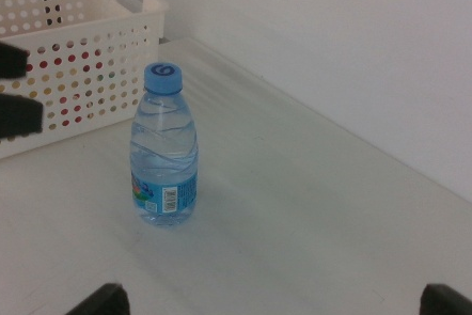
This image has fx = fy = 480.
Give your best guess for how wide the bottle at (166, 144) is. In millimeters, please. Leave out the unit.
60
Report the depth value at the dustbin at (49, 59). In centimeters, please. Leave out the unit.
50.4
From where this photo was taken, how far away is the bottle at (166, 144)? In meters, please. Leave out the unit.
0.429
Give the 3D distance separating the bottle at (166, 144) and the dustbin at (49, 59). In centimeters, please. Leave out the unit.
18.0
